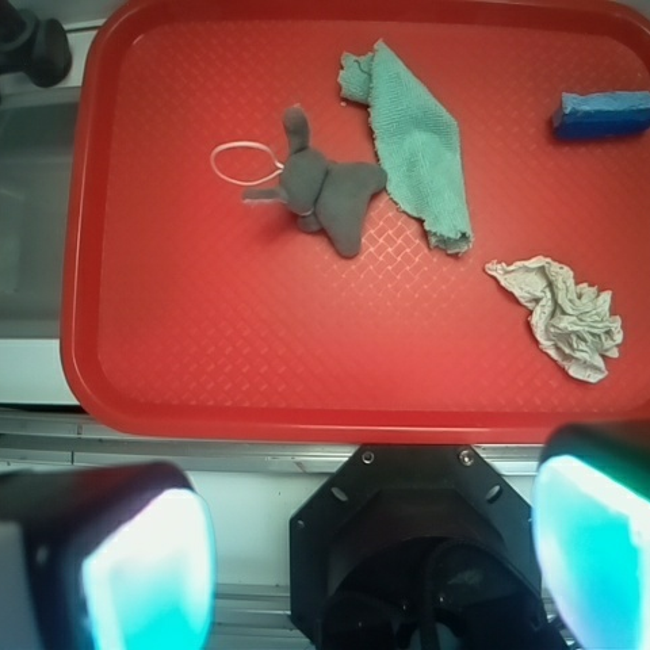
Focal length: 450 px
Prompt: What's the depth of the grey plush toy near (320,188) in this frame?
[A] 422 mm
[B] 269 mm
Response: B

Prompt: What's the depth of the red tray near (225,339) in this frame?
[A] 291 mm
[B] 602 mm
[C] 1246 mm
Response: A

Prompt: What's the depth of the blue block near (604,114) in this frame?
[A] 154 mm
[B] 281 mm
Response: B

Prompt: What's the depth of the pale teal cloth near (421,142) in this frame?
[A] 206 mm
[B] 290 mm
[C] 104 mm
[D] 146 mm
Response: B

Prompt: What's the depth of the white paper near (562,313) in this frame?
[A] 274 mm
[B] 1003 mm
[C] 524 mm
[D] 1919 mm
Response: A

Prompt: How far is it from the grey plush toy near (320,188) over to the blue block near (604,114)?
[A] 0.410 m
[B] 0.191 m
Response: B

